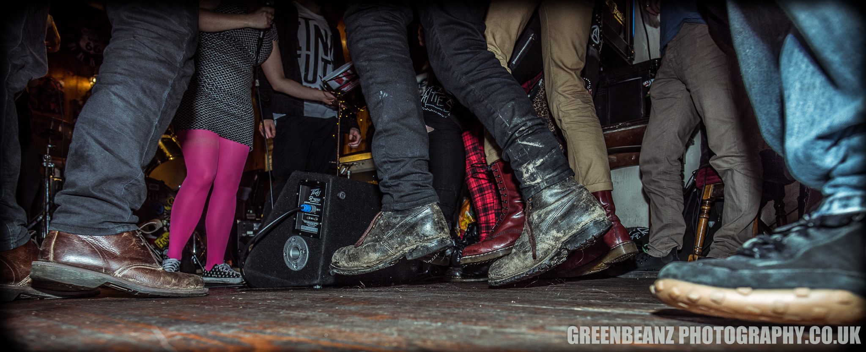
1. How long is the tan khaki trousers seen at (x=727, y=136) at its longest point? Answer in a sentence.
The actual length of the tan khaki trousers seen at (x=727, y=136) is close to 0.85 meters.
2. Is the breadth of the tan khaki trousers seen at (x=727, y=136) smaller than 0.79 meters? Write 1 for yes and 0 for no.
1
3. teleop here, will the muddy black boot seen at (x=394, y=241) fit between the pads at 0.063 meters open? Write 1 for yes and 0 for no.
0
4. Guess how far the brown leather shoe seen at (x=108, y=266) is from the lens. Answer in a sentence.
The z-distance from the camera to the brown leather shoe seen at (x=108, y=266) is 0.98 meters.
5. How wide is the brown leather shoe seen at (x=108, y=266) where the fingers would close on it? Answer in a sentence.
The brown leather shoe seen at (x=108, y=266) is approximately 0.10 meters in width.
6. Estimate the camera's range to the tan khaki trousers seen at (x=727, y=136). Answer in a sentence.
The camera depth at the tan khaki trousers seen at (x=727, y=136) is 1.80 meters.
